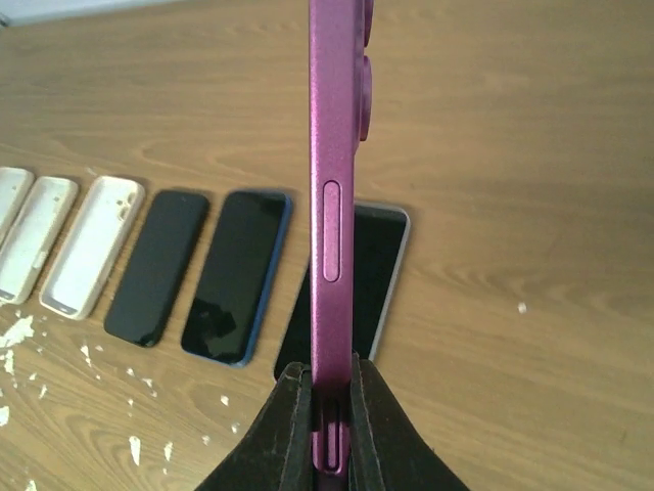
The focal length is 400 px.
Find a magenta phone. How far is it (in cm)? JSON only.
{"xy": [339, 23], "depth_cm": 6.6}
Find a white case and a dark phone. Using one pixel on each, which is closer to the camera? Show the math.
White case: pixel (96, 237), depth ≈ 42.2 cm
Dark phone: pixel (382, 225), depth ≈ 29.5 cm
Compare the depths: 29.5 < 42.2
Closer: dark phone
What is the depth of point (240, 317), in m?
0.315
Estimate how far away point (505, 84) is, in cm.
30.5
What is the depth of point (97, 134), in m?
0.494
